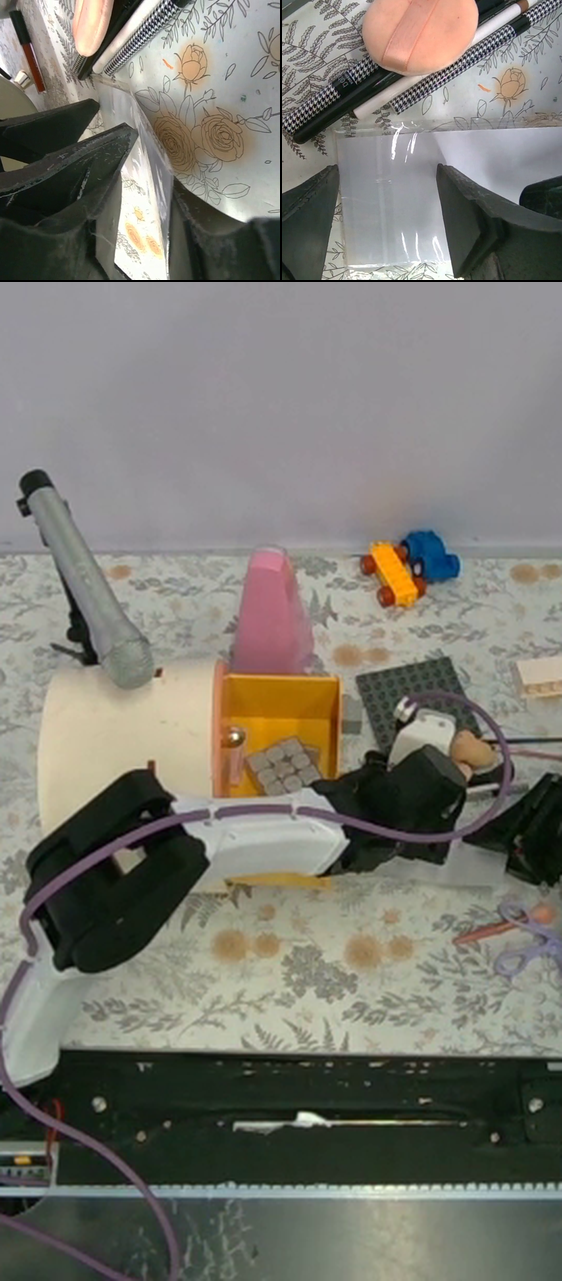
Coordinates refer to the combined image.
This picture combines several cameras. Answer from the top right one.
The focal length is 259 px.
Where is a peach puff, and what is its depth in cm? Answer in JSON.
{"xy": [418, 28], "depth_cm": 12.6}
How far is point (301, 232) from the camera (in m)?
0.080
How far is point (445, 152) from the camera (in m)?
0.157
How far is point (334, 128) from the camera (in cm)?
15.0
